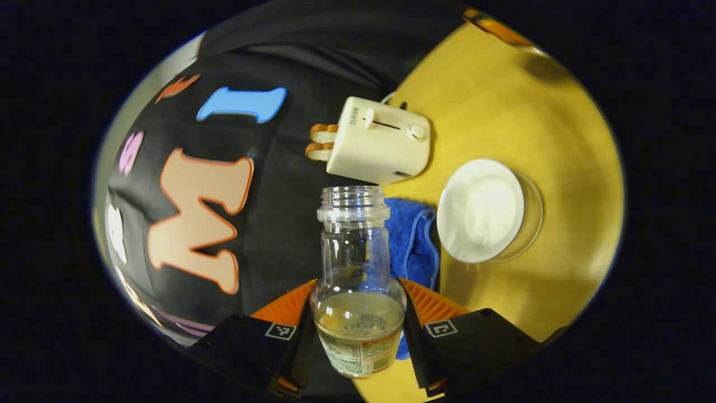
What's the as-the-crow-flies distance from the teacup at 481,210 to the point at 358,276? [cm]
They're about 14.8 cm apart.

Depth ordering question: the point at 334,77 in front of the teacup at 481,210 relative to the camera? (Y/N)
N

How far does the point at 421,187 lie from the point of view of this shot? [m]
It's about 0.279 m away.

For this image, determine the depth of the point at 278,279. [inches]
The camera is 14.4 in from the point at 278,279.

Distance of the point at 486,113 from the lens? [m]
0.155 m.

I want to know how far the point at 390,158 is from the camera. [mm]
About 243 mm.

